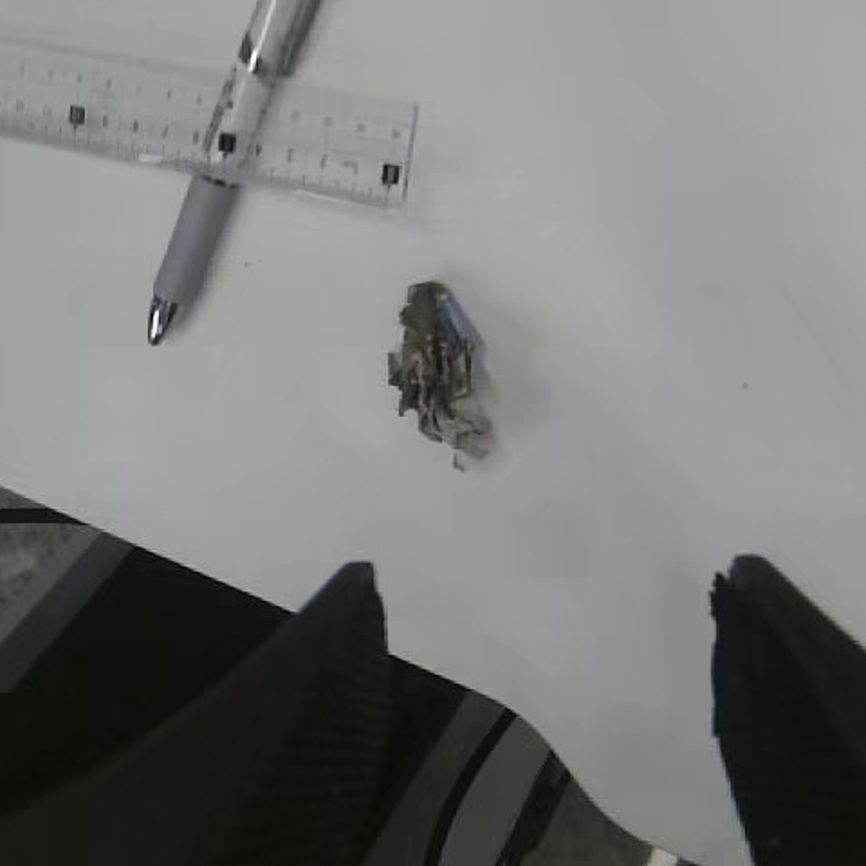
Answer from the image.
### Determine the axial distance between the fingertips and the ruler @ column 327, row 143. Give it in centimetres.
Depth-wise, along the approach, the ruler @ column 327, row 143 lies in front of the fingers by 15.3 centimetres.

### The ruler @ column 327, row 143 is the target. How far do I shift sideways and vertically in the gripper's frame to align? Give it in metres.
The in-plane displacement from the gripper axis to the ruler @ column 327, row 143 amounts to 0.057 metres to the left and 0.036 metres up.

